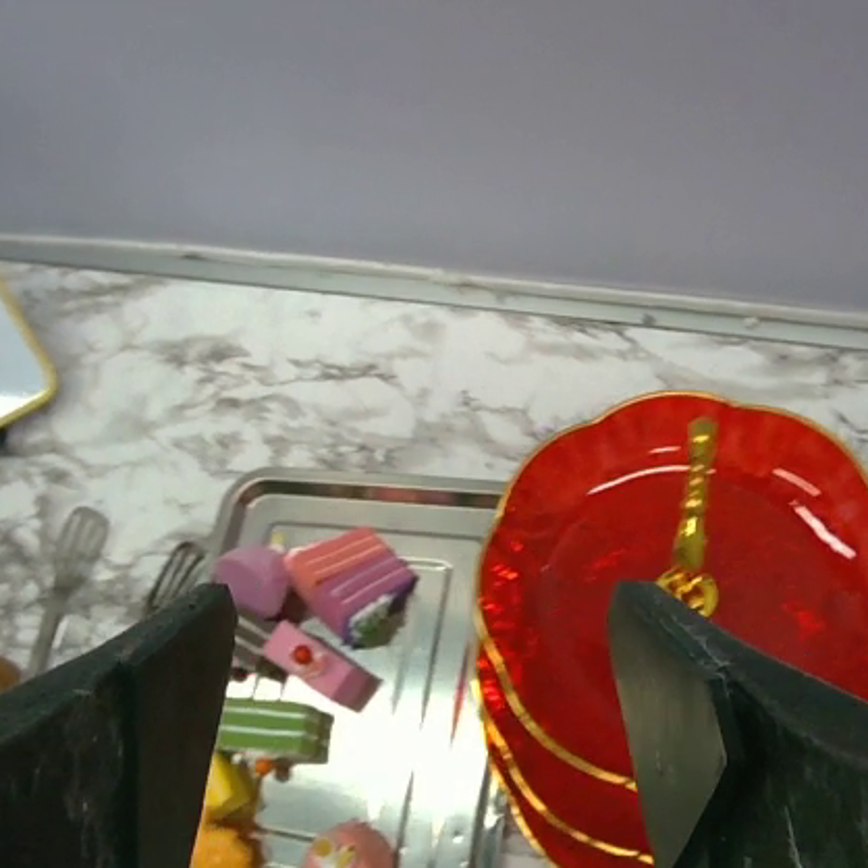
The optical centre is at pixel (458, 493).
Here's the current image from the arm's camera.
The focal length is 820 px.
Question: How many cm is the round pink cake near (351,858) from the camera along each axis? The axes are x right, y down, z forward; give signed x, y, z.
Answer: -6.4, 22.0, 49.0

